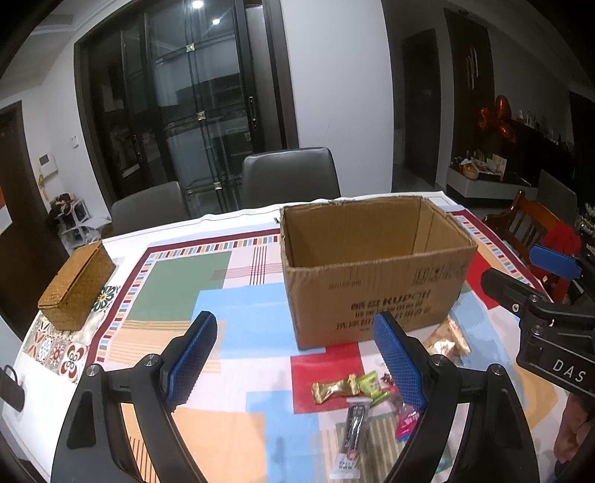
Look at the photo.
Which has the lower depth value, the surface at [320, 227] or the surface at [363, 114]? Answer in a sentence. It's the surface at [320, 227].
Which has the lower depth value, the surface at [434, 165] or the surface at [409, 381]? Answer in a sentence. It's the surface at [409, 381].
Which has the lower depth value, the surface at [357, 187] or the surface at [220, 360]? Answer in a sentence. It's the surface at [220, 360].
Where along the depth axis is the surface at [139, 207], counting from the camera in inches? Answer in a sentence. It's about 28.5 inches away.
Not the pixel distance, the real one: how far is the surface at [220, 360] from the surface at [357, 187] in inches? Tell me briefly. Somewhere around 53.0 inches.
